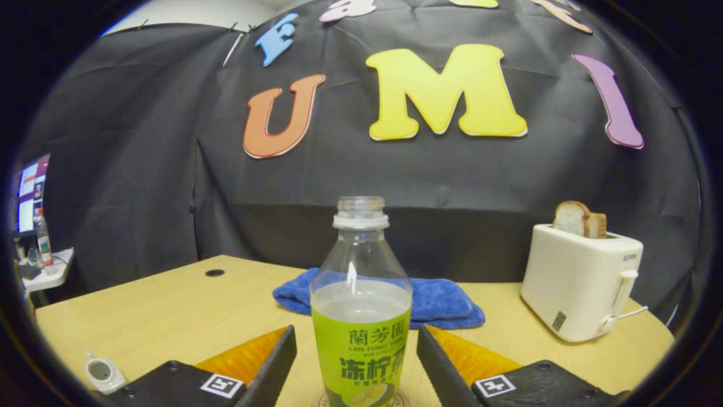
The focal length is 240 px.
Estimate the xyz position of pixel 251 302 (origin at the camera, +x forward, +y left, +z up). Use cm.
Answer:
(37.3, 20.9, -20.6)

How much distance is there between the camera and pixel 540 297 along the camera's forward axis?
0.27m

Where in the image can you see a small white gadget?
(100, 372)

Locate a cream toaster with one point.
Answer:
(581, 281)

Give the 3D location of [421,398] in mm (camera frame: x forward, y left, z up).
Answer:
(153, -63, -220)

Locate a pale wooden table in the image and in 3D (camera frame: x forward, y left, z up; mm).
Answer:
[181,310], at (304, 346, -217)

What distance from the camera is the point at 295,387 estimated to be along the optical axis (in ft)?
0.55

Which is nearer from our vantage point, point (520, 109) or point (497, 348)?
point (497, 348)

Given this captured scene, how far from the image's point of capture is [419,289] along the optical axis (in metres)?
0.39

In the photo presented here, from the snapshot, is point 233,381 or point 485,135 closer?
point 233,381

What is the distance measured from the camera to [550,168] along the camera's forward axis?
0.36m

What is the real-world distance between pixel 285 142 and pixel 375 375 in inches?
27.17

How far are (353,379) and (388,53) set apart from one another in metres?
0.75

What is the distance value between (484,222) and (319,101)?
0.57 meters

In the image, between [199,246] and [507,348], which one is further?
[199,246]

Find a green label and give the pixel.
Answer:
(361, 330)

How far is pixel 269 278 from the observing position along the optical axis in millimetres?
498

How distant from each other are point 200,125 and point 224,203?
0.54 metres

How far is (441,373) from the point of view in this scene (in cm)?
8.2

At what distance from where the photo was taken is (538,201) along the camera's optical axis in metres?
0.38

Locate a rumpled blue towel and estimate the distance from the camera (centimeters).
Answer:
(434,299), 34.5 centimeters

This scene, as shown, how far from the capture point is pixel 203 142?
870 millimetres
